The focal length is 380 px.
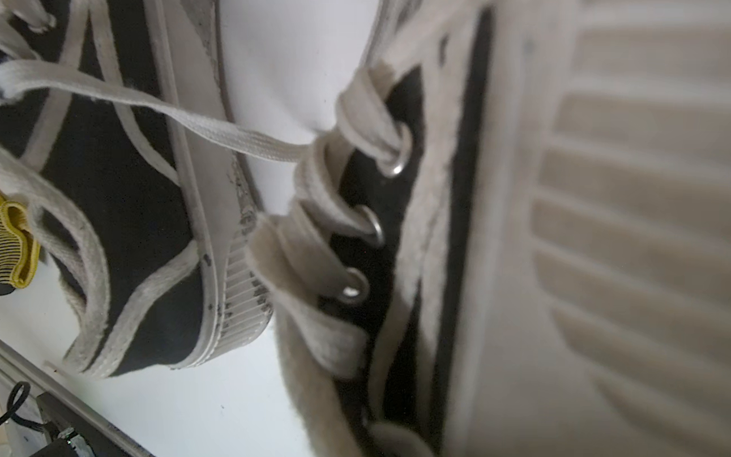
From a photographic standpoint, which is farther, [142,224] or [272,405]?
[272,405]

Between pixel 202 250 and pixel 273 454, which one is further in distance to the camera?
pixel 273 454

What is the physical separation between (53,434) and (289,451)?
0.423m

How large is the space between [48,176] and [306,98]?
95mm

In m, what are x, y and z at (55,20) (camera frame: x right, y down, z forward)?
(-0.117, -0.073, 0.150)

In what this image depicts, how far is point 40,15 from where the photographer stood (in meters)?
0.148

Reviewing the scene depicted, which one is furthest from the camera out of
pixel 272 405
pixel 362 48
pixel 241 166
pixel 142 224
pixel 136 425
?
pixel 136 425

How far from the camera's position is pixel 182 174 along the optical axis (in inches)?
6.47

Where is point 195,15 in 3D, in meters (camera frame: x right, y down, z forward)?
(-0.071, -0.083, 0.162)

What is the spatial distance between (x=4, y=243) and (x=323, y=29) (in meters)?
0.442

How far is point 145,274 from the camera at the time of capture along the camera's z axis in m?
0.160

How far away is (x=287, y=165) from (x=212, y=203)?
0.037 meters

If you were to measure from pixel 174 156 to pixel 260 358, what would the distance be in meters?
0.112

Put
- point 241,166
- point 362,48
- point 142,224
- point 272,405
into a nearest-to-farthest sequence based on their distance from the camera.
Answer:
1. point 362,48
2. point 142,224
3. point 241,166
4. point 272,405

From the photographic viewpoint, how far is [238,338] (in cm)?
18.6

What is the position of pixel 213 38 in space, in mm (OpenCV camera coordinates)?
(-65, -76, 167)

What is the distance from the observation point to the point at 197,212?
0.547ft

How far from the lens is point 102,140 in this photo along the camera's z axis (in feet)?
0.491

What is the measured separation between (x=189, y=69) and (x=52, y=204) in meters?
0.070

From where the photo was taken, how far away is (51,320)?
0.426m

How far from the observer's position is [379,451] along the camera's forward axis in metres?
0.084

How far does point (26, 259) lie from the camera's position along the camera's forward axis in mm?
397

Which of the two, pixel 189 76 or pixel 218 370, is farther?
pixel 218 370
